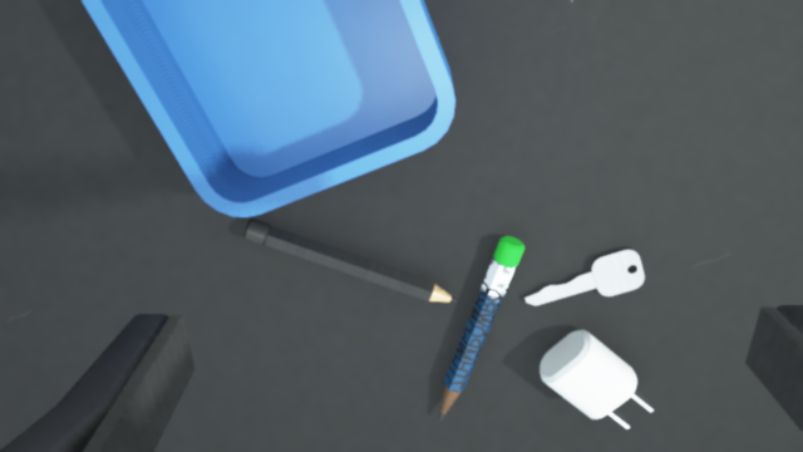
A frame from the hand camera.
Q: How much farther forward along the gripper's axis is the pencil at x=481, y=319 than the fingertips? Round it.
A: ~11cm.
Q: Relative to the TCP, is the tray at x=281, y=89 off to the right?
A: Nope.
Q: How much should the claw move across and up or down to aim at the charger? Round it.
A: 6cm right, 9cm down.
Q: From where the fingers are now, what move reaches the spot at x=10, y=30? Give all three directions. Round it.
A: 15cm left, 4cm up, 13cm forward.
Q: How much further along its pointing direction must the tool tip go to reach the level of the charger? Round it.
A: ~10cm.
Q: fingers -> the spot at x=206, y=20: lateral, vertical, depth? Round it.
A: 8cm left, 4cm up, 12cm forward.
